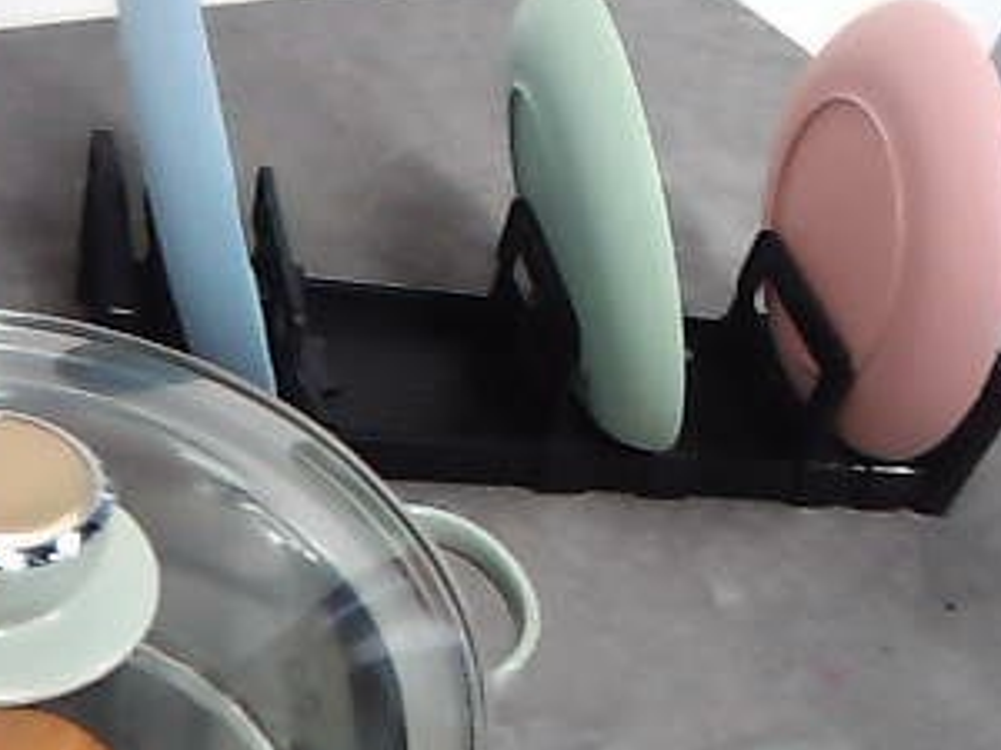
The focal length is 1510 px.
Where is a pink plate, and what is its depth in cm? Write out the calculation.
Location: (899, 165)
Opposite edges: (894, 1), (894, 458)
Apparent size = 458 − 1 = 457 px
Physical size ≈ 19.3 cm
Distance = focal length × physical size / apparent size = 1510 × 19.3 / 457 = 63.8 cm
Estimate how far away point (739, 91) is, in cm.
102.5
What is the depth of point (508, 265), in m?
0.696
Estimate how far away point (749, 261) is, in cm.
73.9
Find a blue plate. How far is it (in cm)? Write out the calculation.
Location: (178, 125)
Opposite edges: (141, 149), (226, 132)
Apparent size = √((226 − 141)² + (149 − 132)²) = 87 px
Physical size ≈ 2.8 cm
Distance = focal length × physical size / apparent size = 1510 × 2.8 / 87 = 48.6 cm
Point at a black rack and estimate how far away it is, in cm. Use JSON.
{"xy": [445, 385], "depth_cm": 68.7}
